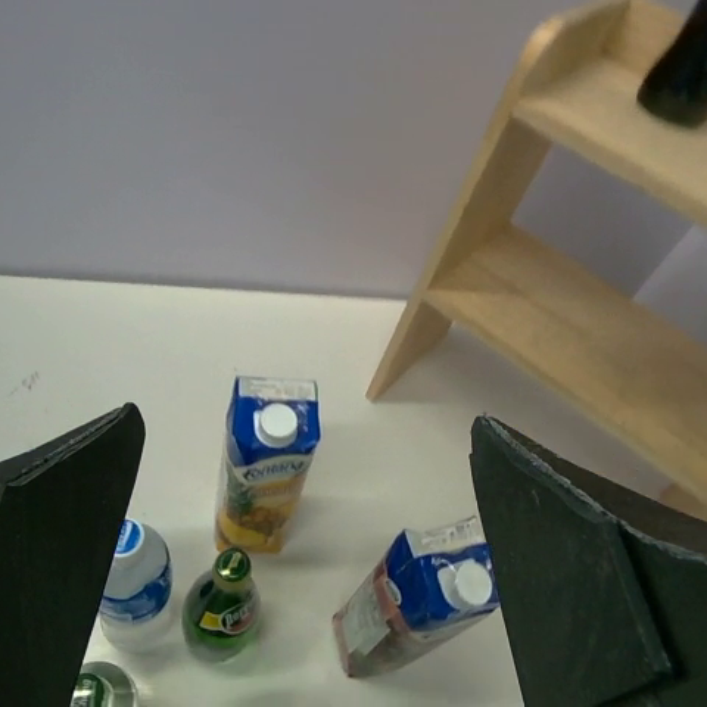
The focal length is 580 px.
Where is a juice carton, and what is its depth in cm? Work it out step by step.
Position in the image: (273, 420)
Edge pixels: (223, 460), (307, 470)
Span in pixels = sqrt((307 - 223)^2 + (470 - 460)^2) = 85 px
Real span ≈ 7.0 cm
Depth = focal length * real span / span in pixels = 580 * 7.0 / 85 = 47.8 cm
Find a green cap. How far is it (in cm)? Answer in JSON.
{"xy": [233, 563], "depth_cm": 42.1}
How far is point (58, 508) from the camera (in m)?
0.10
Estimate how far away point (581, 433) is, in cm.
82.3
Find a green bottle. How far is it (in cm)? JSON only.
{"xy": [220, 610], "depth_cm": 45.1}
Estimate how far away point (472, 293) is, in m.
0.63
